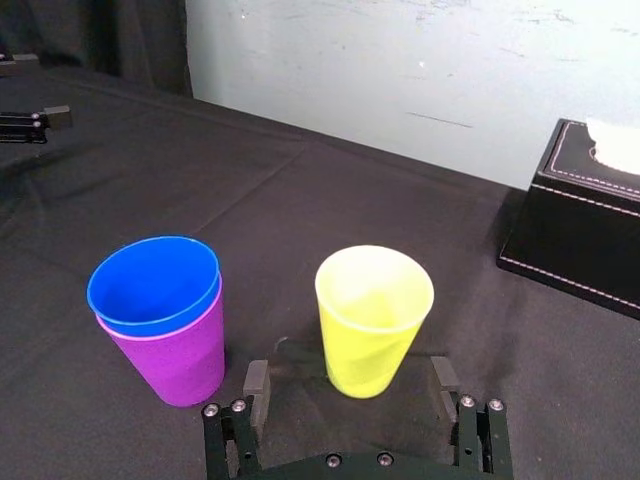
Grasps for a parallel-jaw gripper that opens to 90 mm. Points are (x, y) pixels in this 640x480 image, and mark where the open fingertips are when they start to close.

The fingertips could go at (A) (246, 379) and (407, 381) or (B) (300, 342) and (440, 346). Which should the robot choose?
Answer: B

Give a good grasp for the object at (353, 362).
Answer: [[298, 307], [442, 333]]

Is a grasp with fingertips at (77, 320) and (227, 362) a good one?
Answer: Yes

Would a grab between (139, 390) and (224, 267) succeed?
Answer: Yes

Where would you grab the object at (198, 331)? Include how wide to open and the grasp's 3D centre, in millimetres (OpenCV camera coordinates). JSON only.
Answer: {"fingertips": [[84, 344], [241, 287]], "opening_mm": 85, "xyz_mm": [-85, 37, 216]}

